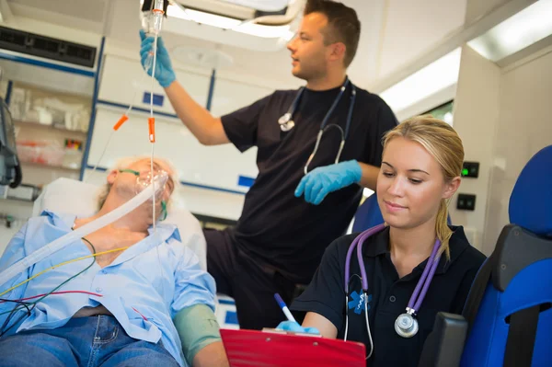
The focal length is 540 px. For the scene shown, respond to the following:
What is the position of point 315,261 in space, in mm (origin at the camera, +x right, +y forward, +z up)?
(166, 2305, -333)

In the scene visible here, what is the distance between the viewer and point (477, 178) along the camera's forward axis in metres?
2.71

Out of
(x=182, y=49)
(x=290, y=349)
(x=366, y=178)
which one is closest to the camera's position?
(x=290, y=349)

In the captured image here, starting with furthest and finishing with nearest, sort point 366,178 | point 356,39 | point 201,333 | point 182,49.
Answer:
point 182,49
point 356,39
point 366,178
point 201,333

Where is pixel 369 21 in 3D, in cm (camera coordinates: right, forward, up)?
(58, 337, 101)

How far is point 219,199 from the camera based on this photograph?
4.59 metres

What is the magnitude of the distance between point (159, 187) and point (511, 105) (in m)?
1.73

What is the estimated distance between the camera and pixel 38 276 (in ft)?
5.46

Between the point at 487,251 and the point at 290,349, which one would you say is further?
the point at 487,251

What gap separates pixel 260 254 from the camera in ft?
7.54

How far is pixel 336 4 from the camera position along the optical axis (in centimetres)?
242

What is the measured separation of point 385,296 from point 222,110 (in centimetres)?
323

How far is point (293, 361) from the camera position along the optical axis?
1.04 meters

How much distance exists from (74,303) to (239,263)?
0.90 metres

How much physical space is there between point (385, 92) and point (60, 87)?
256 cm

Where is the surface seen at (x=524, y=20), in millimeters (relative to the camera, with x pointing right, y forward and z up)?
(1103, 2400, 721)

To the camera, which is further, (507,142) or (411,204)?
(507,142)

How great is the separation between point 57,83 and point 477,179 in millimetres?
3242

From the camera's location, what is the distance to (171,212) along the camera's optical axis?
2312 mm

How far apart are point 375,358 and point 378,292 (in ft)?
0.56

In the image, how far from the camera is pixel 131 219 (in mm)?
1992

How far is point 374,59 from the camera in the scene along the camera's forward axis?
3.84 m

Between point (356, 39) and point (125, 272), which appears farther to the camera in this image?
point (356, 39)
